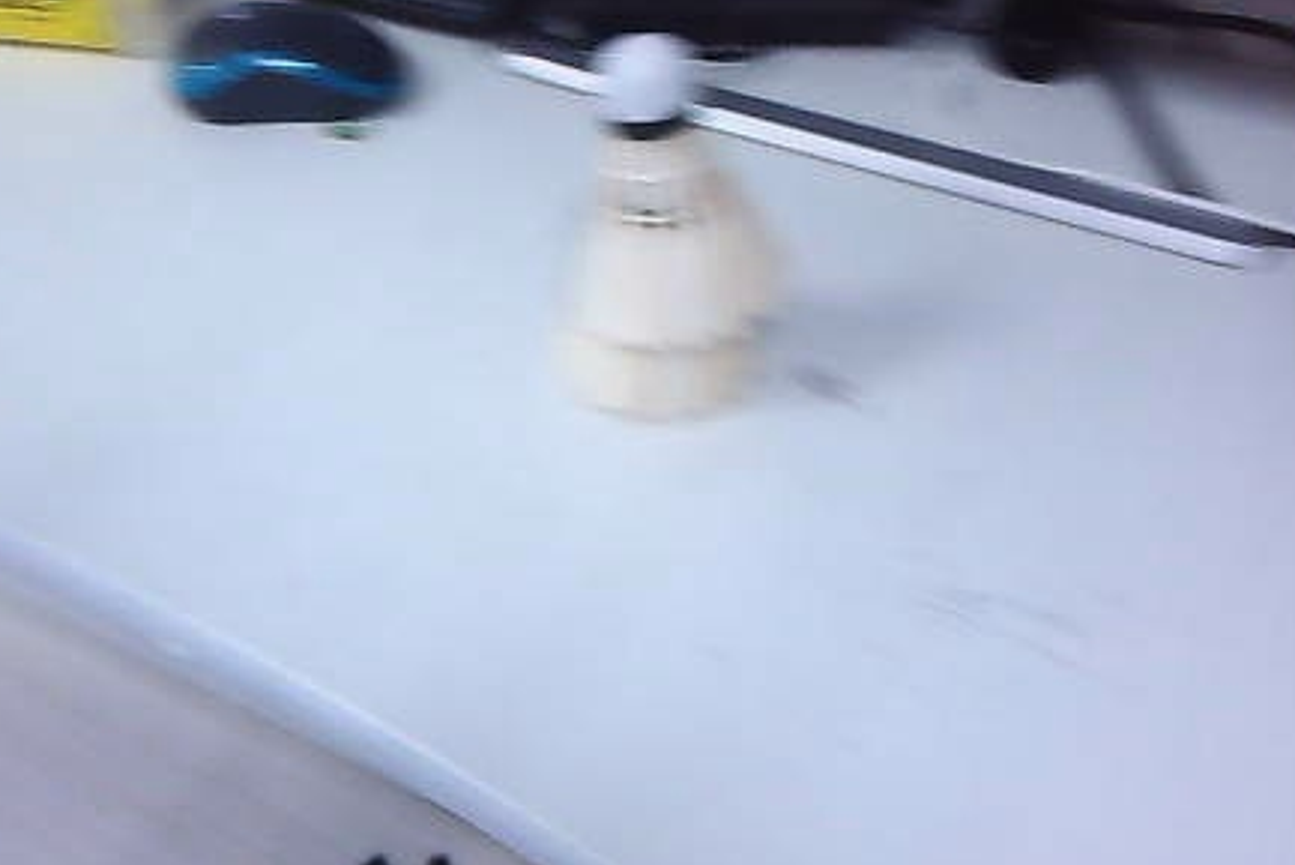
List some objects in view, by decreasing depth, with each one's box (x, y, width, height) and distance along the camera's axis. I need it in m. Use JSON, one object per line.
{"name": "black computer mouse", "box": [173, 0, 231, 123], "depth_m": 0.537}
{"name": "black cable", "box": [1083, 30, 134, 171], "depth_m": 0.518}
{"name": "white shuttlecock", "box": [559, 36, 219, 383], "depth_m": 0.385}

